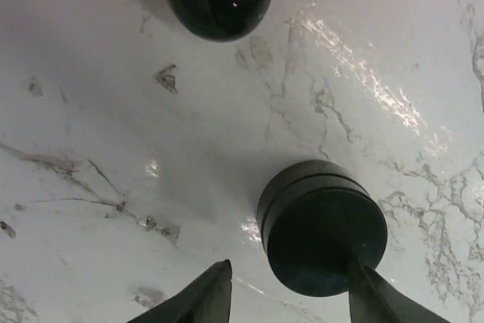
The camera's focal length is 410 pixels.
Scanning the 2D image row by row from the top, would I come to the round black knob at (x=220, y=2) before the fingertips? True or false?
True

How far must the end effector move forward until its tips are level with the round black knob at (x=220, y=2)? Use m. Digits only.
0.033

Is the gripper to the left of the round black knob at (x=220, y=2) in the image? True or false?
False

